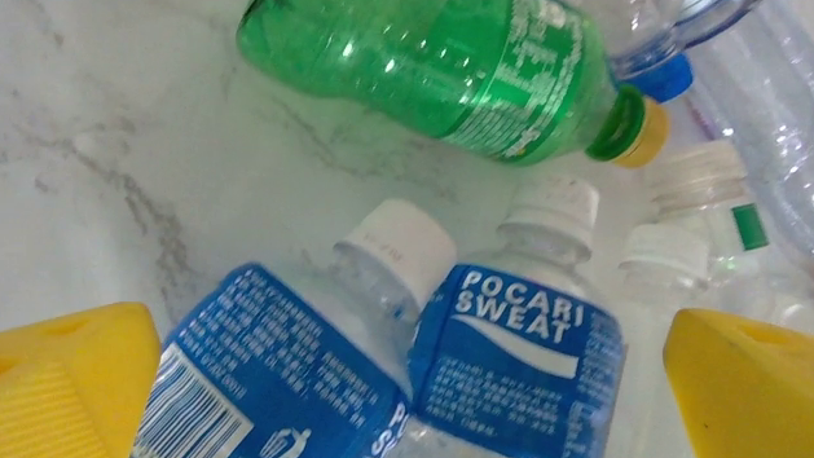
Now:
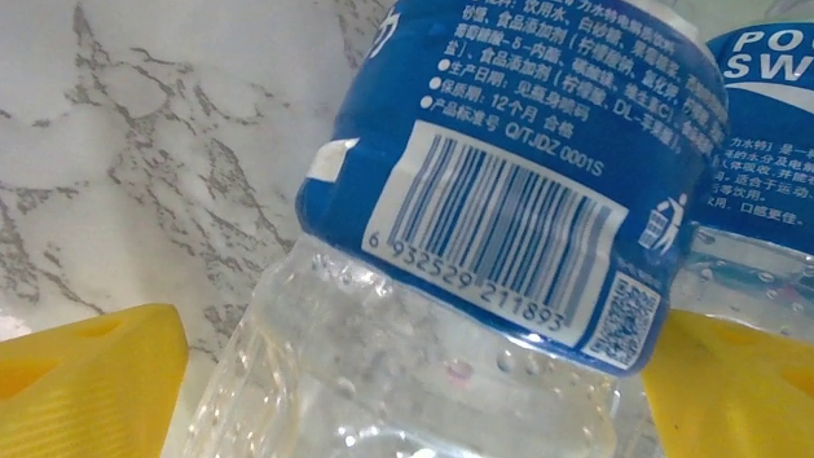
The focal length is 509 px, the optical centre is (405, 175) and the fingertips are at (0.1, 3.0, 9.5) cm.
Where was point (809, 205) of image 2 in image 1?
[501, 421]
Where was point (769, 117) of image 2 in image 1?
[480, 349]
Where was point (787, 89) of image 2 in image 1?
[491, 327]
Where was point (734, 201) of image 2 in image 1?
[457, 416]
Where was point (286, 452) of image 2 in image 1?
out of view
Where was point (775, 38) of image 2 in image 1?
[486, 283]
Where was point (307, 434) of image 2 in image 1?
out of view
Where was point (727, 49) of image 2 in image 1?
[462, 288]
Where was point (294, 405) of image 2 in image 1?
out of view
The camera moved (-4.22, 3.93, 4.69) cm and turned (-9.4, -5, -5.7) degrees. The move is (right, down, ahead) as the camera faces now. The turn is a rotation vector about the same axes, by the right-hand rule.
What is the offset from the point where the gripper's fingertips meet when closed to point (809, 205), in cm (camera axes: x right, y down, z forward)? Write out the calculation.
Same point in image 1: (501, 421)
Lens distortion: small
With the camera's turn undone = (501, 421) rotated by (9.4, 5, 5.7) degrees = (520, 338)
Parallax in x = 520 − 809 = -289 px
Pixels from centre = 520 − 405 = 115 px
Depth = (focal length × move right − pixels from centre × move ahead) / parallax = (509 × (-4.22) − 115 × 4.69) / (-289) = (-2147.98 − 539.35) / (-289) = -2687.33 / (-289) = 9.3 cm
Right of the camera = (x − centre x) × depth / focal length = (809 − 405) × 9.3 / 509 = 7.4 cm
Down from the camera = (y − centre y) × depth / focal length = (205 − 175) × 9.3 / 509 = 0.5 cm
Offset = (right, down, depth) − fingertips = (7.4, 0.5, 9.3) − (0.1, 3.0, 9.5) = (7.3, -2.5, -0.2) cm
If I closed now, would that point be between the fingertips? no
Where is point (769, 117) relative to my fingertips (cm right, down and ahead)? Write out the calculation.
Same point in image 1: (480, 349)
Lens distortion: small
With the camera's turn undone = (480, 349) rotated by (9.4, 5, 5.7) degrees = (509, 270)
Parallax in x = 509 − 769 = -260 px
Pixels from centre = 509 − 405 = 104 px
Depth = (focal length × move right − pixels from centre × move ahead) / parallax = (509 × (-4.22) − 104 × 4.69) / (-260) = (-2147.98 − 487.76) / (-260) = -2635.74 / (-260) = 10.1 cm
Right of the camera = (x − centre x) × depth / focal length = (769 − 405) × 10.1 / 509 = 7.2 cm
Down from the camera = (y − centre y) × depth / focal length = (117 − 175) × 10.1 / 509 = -1.2 cm
Offset = (right, down, depth) − fingertips = (7.2, -1.2, 10.1) − (0.1, 3.0, 9.5) = (7.1, -4.2, 0.6) cm
If I closed now, would that point be between the fingertips? no
